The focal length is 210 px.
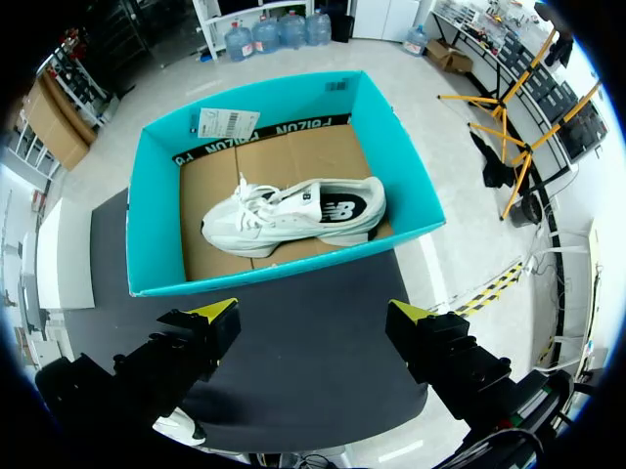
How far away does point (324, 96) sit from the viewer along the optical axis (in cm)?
31.6

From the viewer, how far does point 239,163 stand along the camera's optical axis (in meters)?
0.385

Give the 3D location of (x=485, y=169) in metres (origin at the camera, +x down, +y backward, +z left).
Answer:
(-0.520, -1.259, -1.454)

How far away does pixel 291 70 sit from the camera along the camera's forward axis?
1536mm

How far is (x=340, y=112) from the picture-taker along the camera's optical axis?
0.370 meters

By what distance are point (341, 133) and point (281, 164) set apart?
0.477 ft

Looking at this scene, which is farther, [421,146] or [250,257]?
[421,146]

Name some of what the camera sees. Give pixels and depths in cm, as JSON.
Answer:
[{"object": "shoebox", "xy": [264, 273], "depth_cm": 19.9}]

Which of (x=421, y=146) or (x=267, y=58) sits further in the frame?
(x=267, y=58)

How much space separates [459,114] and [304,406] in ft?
7.713

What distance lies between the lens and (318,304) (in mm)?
330

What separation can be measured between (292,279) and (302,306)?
0.156ft

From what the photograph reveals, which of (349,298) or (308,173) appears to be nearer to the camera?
(349,298)

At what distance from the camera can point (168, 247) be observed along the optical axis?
0.296 m

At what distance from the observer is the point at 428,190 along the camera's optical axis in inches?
8.80

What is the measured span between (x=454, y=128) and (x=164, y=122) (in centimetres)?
201.7

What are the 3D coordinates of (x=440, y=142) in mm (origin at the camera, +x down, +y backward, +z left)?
(-710, -1331, -1011)

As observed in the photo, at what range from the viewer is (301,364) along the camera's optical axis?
30.4cm
